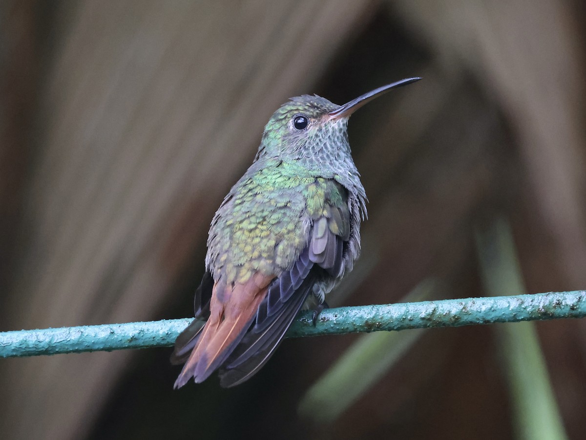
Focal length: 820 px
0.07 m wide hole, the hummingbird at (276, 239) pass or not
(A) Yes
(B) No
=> A
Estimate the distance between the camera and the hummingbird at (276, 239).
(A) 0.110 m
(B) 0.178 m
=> B
